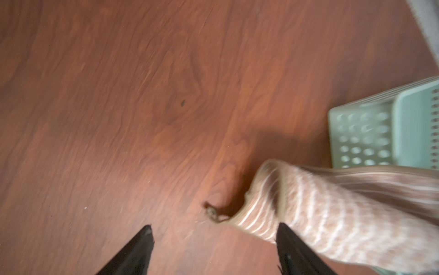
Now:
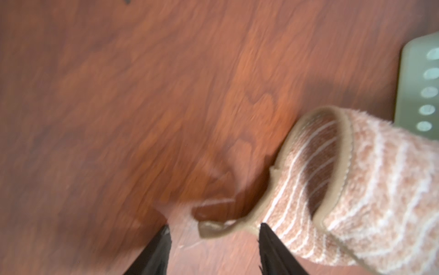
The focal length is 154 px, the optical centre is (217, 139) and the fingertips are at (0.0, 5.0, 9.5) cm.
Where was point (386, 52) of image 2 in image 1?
[316, 114]
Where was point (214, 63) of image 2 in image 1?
[216, 127]
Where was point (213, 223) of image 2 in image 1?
[213, 214]
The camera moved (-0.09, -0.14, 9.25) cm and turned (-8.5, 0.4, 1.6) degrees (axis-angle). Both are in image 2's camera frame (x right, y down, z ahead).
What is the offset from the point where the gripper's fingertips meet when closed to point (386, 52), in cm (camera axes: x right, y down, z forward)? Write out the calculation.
Match in image 1: (316, 114)
Lens distortion: small
Without the rotation = (316, 114) rotated by (8.5, -0.4, -1.6) degrees = (317, 87)
Shift in x = 317 − 386 = -69 px
Pixels from centre = 317 − 217 = 100 px
Depth = (focal length × move right − pixels from centre × move ahead) ÷ shift = (154 × (-0.09) − 100 × 9.25) ÷ (-69) = (-13.86 − 925) ÷ (-69) = -938.86 ÷ (-69) = 13.6 cm
Right of the camera ≈ 15.0 cm
Down from the camera ≈ -7.2 cm
Offset = (right, down, depth) − fingertips = (15.0, -7.2, 13.6) − (0.0, 5.0, 9.5) = (15.0, -12.2, 4.1) cm
Would the fingertips close on that exact spot? no
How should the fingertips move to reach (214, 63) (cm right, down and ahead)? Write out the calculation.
Match in image 1: (216, 127)
Lens distortion: small, but non-square pixels can throw off triangulation
Estimated depth ≈ 8.6 cm
Right of the camera ≈ -0.1 cm
Down from the camera ≈ -3.9 cm
Offset = (right, down, depth) − fingertips = (-0.1, -3.9, 8.6) − (0.0, 5.0, 9.5) = (-0.1, -8.9, -0.9) cm
Would the fingertips close on that exact spot? no
